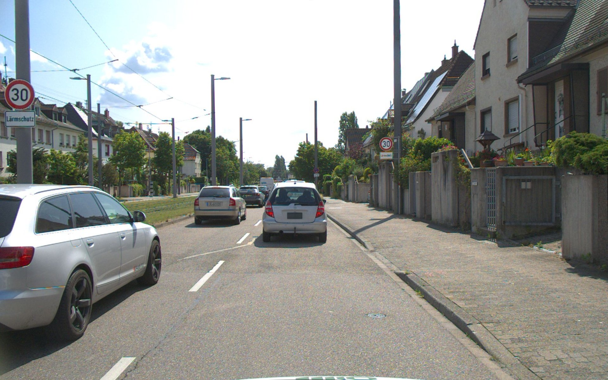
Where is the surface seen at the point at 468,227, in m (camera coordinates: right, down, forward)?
(4.77, 1.16, 15.25)

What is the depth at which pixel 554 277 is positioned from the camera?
7582 millimetres

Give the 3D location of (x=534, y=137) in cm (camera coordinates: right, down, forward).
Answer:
(896, -186, 2030)

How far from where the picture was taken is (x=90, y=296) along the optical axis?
511 cm

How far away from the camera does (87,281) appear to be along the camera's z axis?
5.20 m

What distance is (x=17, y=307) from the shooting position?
4.05 metres

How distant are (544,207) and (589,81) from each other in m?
6.13

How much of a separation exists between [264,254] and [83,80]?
30.3 metres

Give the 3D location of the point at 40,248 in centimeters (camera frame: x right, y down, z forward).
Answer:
(-232, 50, 441)

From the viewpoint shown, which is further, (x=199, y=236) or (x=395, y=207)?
(x=395, y=207)

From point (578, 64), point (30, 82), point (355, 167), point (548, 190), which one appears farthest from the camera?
point (355, 167)

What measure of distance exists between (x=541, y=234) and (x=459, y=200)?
4.21 meters

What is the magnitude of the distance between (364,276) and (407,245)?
4.08m

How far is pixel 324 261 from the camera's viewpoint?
413 inches

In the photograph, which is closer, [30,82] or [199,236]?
[30,82]

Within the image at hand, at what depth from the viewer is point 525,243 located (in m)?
11.5

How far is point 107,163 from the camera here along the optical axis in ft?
218

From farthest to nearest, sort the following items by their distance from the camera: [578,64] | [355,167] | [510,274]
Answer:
[355,167], [578,64], [510,274]

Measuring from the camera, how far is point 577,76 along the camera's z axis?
1633 cm

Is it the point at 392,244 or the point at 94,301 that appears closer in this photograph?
the point at 94,301

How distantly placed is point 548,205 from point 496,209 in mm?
1264

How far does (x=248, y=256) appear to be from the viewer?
35.8 feet

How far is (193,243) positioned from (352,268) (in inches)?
207
